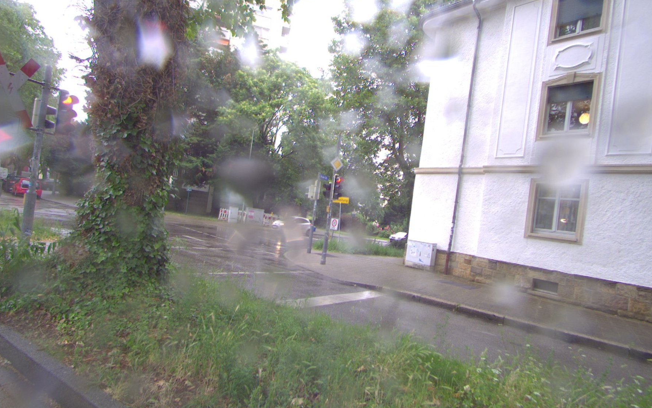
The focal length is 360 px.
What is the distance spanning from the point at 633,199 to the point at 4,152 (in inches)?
3689

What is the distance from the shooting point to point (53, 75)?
6.81m

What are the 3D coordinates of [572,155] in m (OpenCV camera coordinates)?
(7.25, -1.37, 10.67)

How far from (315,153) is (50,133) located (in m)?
28.8

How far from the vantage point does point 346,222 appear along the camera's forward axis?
54.7 meters

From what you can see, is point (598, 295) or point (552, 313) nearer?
point (552, 313)

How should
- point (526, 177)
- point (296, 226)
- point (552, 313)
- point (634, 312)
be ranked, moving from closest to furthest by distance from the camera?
point (552, 313) < point (634, 312) < point (526, 177) < point (296, 226)

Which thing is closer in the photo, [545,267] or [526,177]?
[545,267]

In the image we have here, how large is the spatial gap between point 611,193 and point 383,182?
480 inches

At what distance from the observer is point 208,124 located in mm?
32967

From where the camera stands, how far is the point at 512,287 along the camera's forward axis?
1137 cm

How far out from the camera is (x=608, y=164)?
33.1ft

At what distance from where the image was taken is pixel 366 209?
225ft

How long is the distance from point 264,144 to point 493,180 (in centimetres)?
2877

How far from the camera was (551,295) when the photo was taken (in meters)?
10.6

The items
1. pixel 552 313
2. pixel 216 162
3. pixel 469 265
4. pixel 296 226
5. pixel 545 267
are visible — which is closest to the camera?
pixel 552 313

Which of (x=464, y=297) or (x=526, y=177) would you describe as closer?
(x=464, y=297)

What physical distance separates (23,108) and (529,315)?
10973mm

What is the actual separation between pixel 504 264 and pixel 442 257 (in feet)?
7.84

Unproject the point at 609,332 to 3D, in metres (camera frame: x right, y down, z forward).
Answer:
(5.90, 2.57, 7.45)

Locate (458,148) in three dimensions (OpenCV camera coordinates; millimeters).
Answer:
(5033, -2025, 13765)

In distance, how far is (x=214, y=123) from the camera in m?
35.3

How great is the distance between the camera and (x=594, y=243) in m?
10.1
